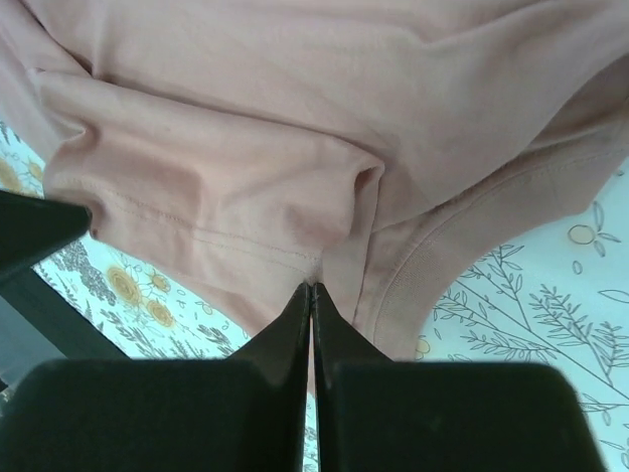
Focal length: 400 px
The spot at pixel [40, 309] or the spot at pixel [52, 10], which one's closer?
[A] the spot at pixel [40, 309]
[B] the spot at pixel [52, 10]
[B] the spot at pixel [52, 10]

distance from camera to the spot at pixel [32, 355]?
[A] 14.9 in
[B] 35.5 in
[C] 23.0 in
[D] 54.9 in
[C] 23.0 in

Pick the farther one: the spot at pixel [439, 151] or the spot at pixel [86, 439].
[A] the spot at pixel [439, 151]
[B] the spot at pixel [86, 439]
[A] the spot at pixel [439, 151]

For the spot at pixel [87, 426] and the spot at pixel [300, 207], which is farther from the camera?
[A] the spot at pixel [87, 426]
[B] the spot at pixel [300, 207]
[B] the spot at pixel [300, 207]

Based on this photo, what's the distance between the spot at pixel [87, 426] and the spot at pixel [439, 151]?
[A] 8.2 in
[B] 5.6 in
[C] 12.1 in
[B] 5.6 in

